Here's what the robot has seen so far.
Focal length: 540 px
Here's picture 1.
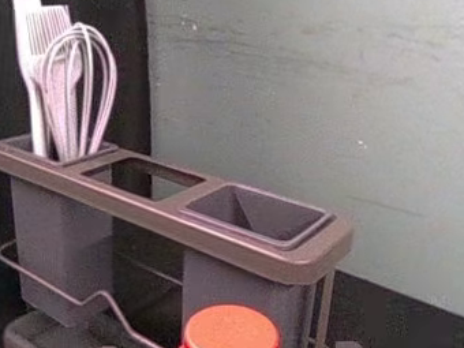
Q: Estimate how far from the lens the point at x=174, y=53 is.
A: Approximately 97.1 cm.
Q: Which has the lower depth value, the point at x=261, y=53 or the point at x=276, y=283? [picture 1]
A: The nearer one is the point at x=276, y=283.
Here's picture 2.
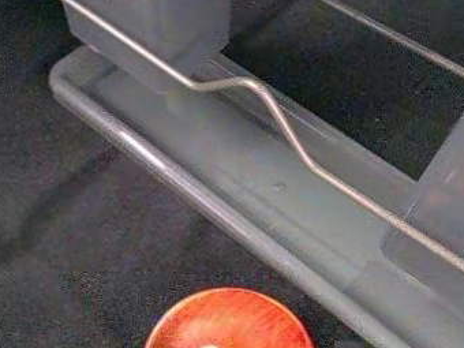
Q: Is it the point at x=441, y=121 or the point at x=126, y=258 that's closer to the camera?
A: Closer: the point at x=126, y=258
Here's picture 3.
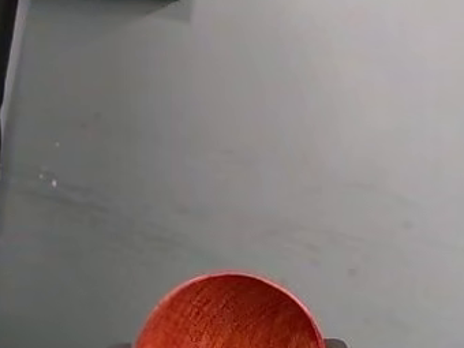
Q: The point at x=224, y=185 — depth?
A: It's about 70.8 cm away.
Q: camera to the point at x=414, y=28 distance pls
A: 63.1 cm or so.
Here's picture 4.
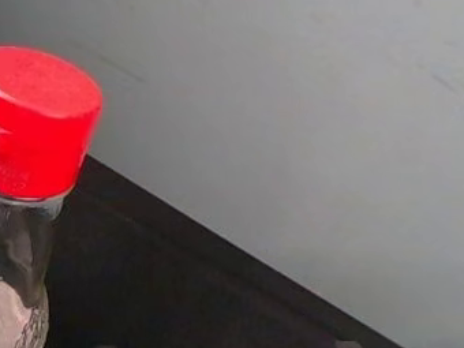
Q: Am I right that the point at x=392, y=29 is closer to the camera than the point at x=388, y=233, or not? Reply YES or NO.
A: YES
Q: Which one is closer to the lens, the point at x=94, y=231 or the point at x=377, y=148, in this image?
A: The point at x=94, y=231 is closer to the camera.
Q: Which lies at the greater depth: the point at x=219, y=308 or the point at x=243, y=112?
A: Probably the point at x=243, y=112.
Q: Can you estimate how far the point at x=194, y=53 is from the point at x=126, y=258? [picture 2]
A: Around 8.8 cm.
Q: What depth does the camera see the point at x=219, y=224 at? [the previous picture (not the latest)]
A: 71.1 cm, roughly.
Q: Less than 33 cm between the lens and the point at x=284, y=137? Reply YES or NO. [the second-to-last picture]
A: NO
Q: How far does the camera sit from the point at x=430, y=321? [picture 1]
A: I'd estimate 47.0 cm.
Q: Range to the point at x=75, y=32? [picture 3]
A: Roughly 78.5 cm.
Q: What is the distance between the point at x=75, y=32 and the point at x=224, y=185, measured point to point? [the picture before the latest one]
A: Around 32.9 cm, point to point.
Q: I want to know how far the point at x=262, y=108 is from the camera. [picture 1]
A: 89.4 cm from the camera.
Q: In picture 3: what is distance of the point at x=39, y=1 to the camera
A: Somewhere near 80.7 cm.
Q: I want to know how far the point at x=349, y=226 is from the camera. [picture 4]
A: The camera is 71.2 cm from the point at x=349, y=226.
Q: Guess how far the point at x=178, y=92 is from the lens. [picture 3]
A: It's 73.0 cm away.
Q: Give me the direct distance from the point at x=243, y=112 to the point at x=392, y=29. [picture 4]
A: Roughly 19.9 cm.
